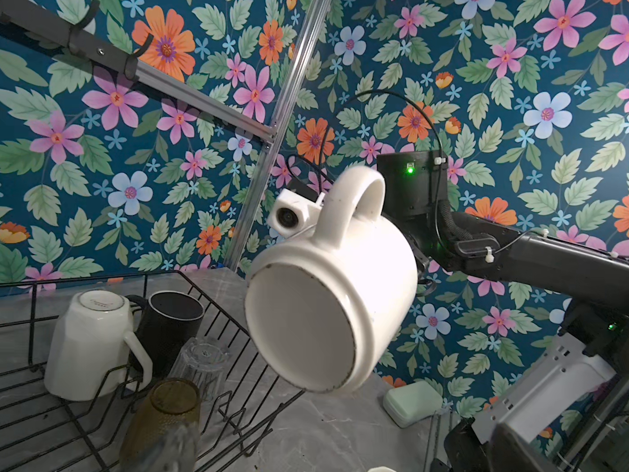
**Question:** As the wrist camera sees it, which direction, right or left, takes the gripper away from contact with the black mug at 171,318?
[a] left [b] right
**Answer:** b

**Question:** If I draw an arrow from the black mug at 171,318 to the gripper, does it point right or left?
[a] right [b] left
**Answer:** a

